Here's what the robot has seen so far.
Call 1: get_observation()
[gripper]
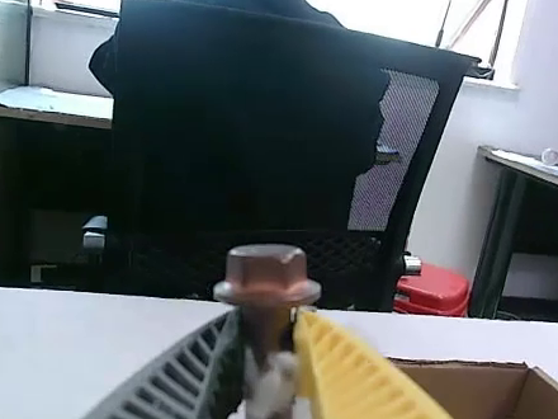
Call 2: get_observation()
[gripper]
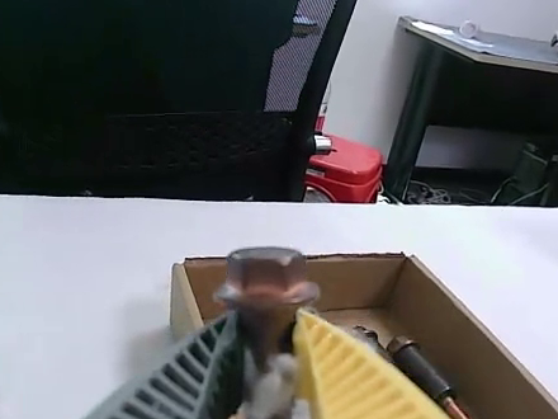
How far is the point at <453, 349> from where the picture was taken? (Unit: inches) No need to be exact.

12

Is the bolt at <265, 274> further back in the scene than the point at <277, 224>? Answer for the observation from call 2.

No

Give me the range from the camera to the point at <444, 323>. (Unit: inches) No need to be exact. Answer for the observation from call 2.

12

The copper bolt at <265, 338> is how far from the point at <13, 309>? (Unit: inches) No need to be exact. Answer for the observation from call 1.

14

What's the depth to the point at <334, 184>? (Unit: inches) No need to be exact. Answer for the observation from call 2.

55

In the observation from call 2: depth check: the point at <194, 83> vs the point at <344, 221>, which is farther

point at <194, 83>

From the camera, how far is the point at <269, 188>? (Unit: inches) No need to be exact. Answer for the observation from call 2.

34

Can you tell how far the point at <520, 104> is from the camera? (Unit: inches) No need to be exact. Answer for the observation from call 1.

73

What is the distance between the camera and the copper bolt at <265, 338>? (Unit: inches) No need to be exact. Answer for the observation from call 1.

5

